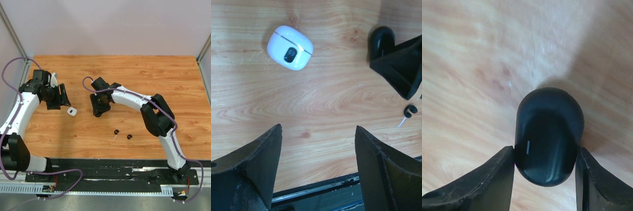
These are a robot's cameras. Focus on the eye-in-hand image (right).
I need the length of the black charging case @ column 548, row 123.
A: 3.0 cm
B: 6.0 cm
B: 6.0 cm
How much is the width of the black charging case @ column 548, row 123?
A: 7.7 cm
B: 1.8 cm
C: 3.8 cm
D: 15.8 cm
C: 3.8 cm
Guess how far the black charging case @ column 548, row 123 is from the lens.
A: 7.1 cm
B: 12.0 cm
B: 12.0 cm
